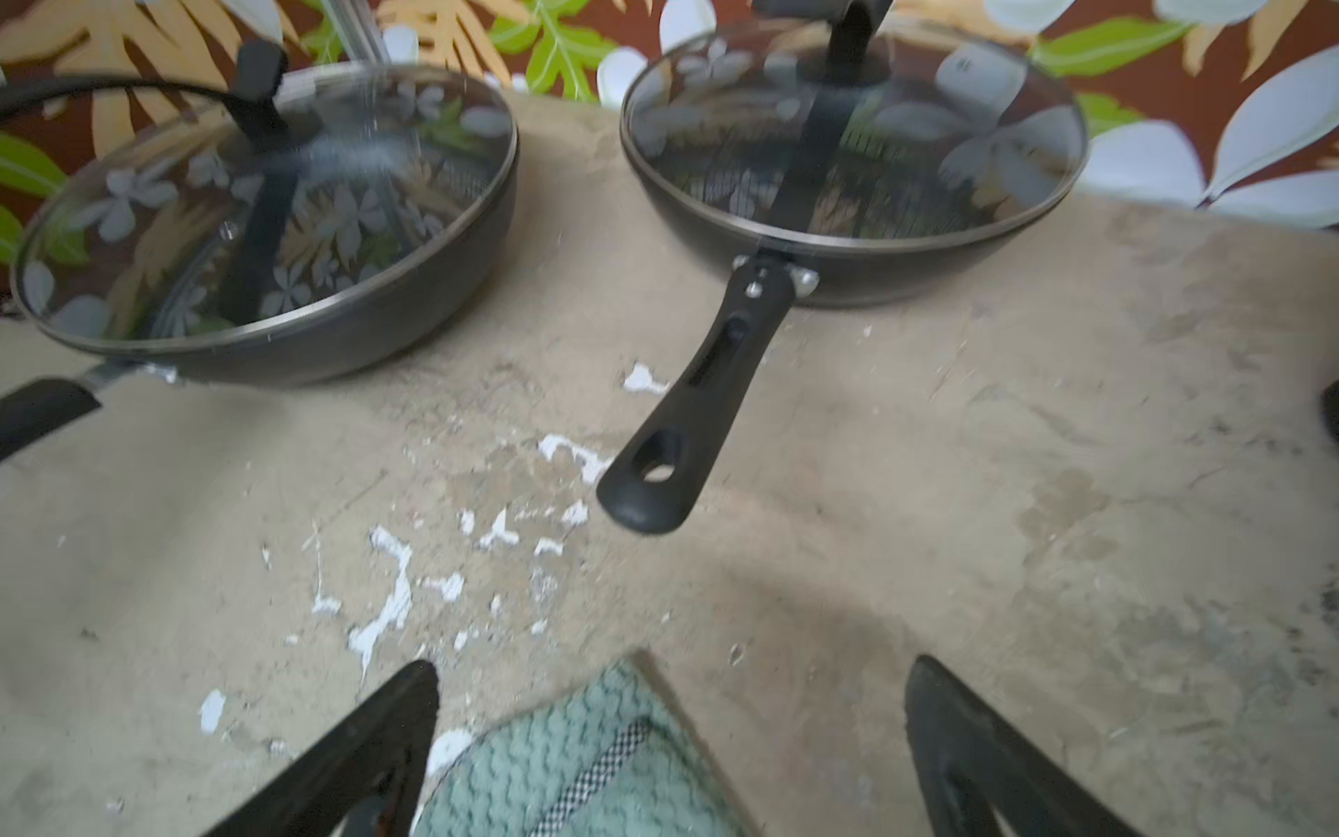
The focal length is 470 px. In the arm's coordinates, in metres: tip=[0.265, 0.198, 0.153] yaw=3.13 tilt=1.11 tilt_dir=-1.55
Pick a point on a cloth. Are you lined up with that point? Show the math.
Cloth: at (579, 775)
Spot straight below the gripper: (687, 744)
Offset right in the picture ≈ -0.044 m
Offset up in the picture ≈ -0.012 m
Picture right, in the arm's axes = (cos(yaw), sin(yaw)) = (cos(3.13), sin(3.13)) = (-1.000, 0.012)
Picture up, in the arm's axes = (-sin(yaw), cos(yaw)) = (-0.012, -1.000)
Move = offset right * picture right + offset up * picture up = -0.044 * (-1.000, 0.012) + (-0.012) * (-0.012, -1.000) = (0.044, 0.011) m
Target = tip + move = (0.265, 0.198) + (0.044, 0.011) = (0.309, 0.209) m
Length of the move = sqrt(0.044^2 + 0.011^2) = 0.045 m
Lined up (within 0.02 m)? 0.045 >= 0.02, so no
